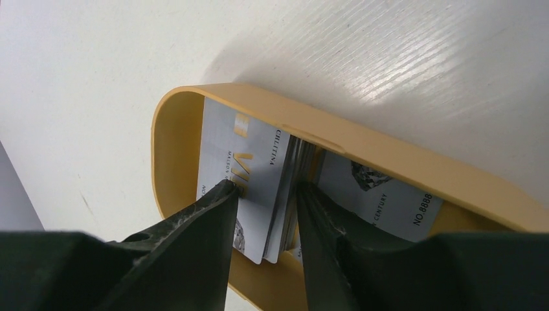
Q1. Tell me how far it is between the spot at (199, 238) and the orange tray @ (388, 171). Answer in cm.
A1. 5.8 cm

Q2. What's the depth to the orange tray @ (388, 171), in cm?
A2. 8.4 cm

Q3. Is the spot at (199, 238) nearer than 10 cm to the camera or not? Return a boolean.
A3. true

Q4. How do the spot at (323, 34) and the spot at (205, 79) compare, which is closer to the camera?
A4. the spot at (323, 34)

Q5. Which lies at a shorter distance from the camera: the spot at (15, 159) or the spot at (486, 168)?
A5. the spot at (486, 168)

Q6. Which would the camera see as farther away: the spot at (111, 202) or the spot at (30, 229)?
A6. the spot at (30, 229)

